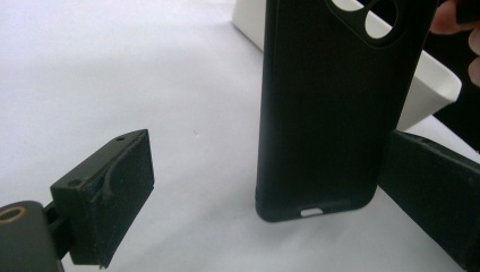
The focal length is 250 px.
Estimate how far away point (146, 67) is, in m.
0.238
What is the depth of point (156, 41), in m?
0.267
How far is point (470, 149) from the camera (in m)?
0.394
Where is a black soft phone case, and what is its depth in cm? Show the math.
Pixel: (339, 71)
Edges: (262, 105), (399, 113)
Apparent span = √((399 - 262)² + (113 - 105)²) = 137 px
Real span ≈ 6.8 cm
Distance from the camera = focal length × real span / apparent span = 250 × 6.8 / 137 = 12.4 cm
